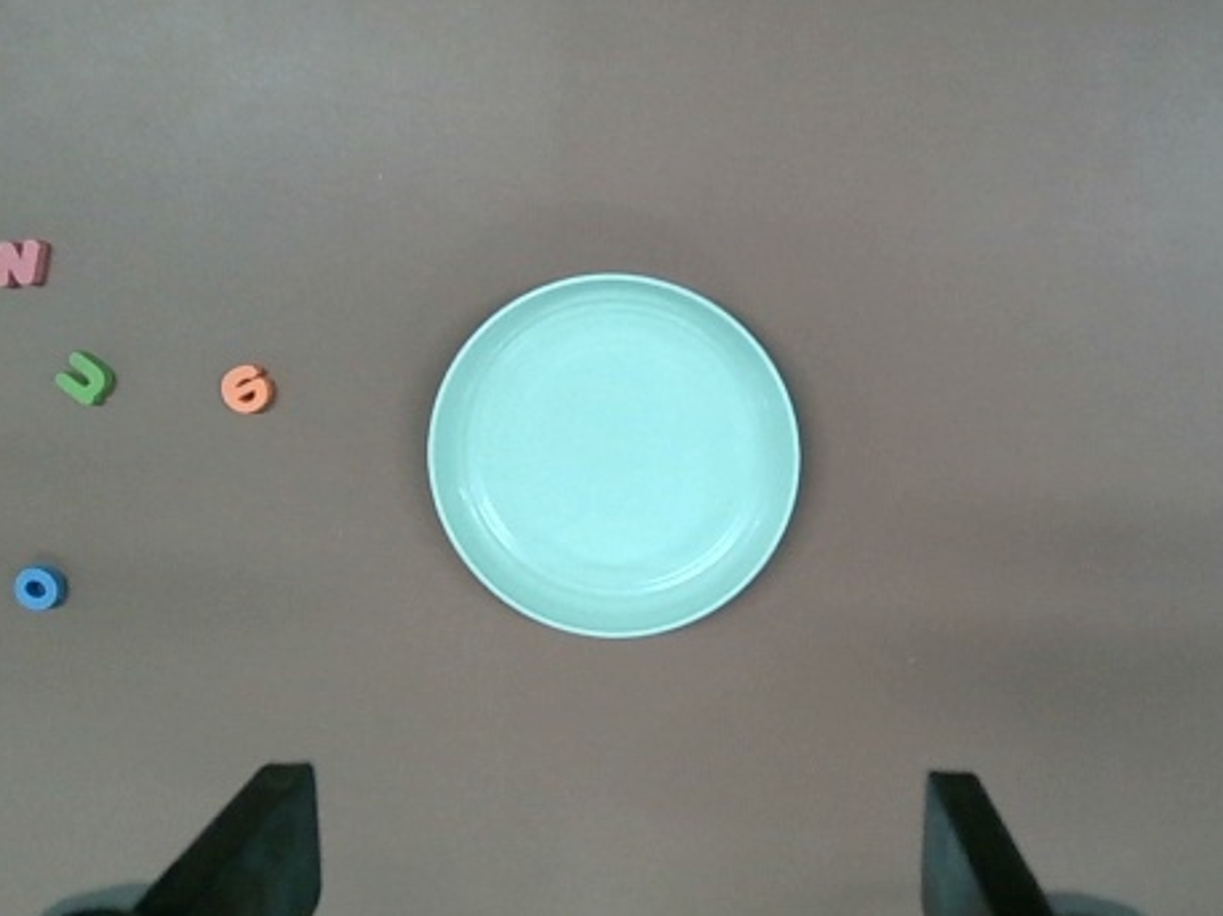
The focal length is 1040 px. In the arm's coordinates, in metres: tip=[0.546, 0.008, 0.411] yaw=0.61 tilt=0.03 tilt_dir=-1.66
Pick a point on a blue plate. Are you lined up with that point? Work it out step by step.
Blue plate: pixel (612, 420)
Where the gripper would land: (686, 423)
Offset right in the image ≈ -0.040 m
Offset up in the image ≈ 0.001 m
Image right, in the arm's axes = (cos(yaw), sin(yaw)) = (cos(0.61), sin(0.61)) = (0.820, 0.573)
Image up, in the arm's axes = (-sin(yaw), cos(yaw)) = (-0.573, 0.820)
Move = offset right × image right + offset up × image up = -0.040 × (0.820, 0.573) + 0.001 × (-0.573, 0.820) = (-0.033, -0.022) m
Goal = tip + move = (0.546, 0.008) + (-0.033, -0.022) = (0.513, -0.014) m
Distance to move = √((-0.033)² + (-0.022)²) = 0.040 m
Lined up (within 0.02 m)? 0.040 ≥ 0.02, so no
